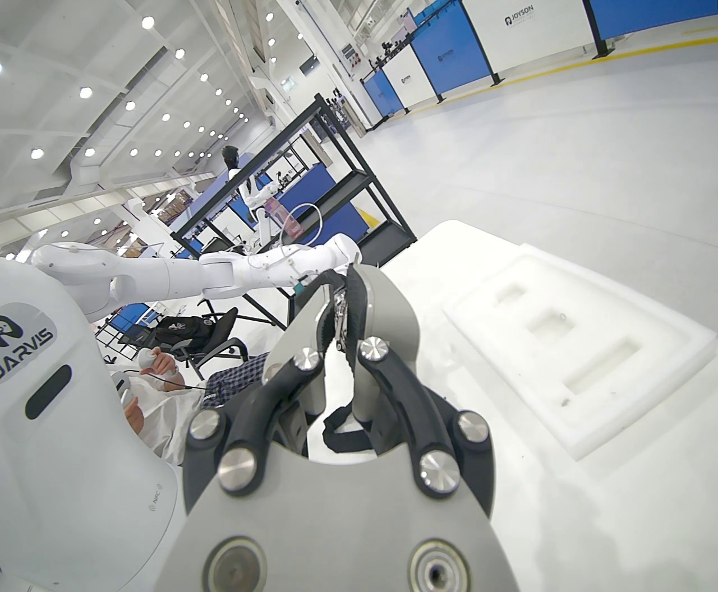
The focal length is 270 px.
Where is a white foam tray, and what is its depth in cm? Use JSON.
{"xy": [589, 352], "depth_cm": 32.5}
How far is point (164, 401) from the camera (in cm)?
85.6
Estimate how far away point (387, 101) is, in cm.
562.4
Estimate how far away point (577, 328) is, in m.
0.352
